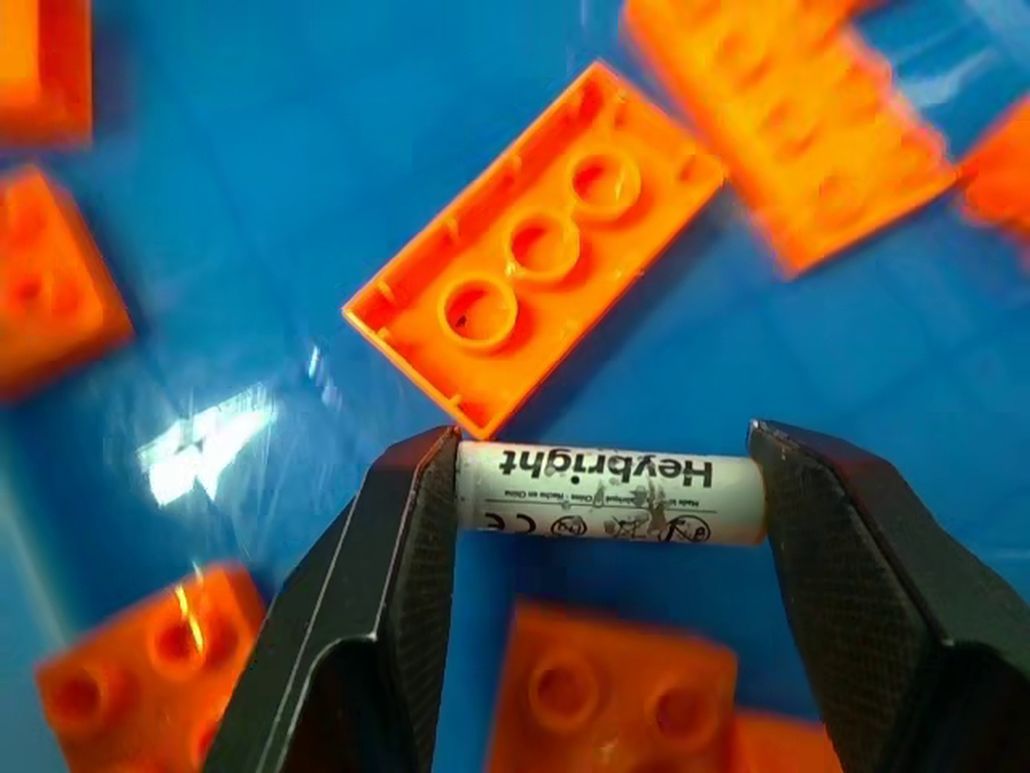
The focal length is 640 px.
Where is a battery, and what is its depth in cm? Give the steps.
Pixel: (517, 490)
Edges: (608, 539), (613, 450)
Size in the image = sqrt((613 - 608)**2 + (539 - 450)**2) = 89 px
True size ~ 1.3 cm
Distance = focal length * true size / size in the image = 640 * 1.3 / 89 = 9.3 cm
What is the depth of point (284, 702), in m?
0.055
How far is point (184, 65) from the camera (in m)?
0.132
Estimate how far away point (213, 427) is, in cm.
11.4
